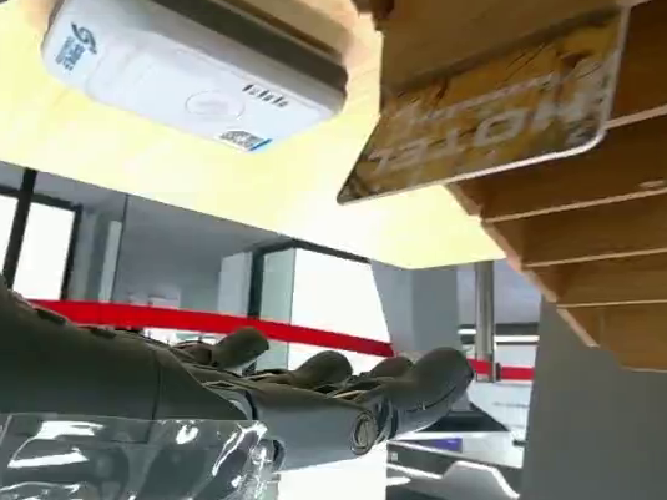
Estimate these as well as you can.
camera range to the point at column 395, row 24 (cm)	13.4
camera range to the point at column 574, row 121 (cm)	8.3
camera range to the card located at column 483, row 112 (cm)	10.2
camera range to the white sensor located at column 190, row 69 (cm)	22.6
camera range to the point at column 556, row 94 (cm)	9.1
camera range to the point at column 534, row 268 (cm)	18.0
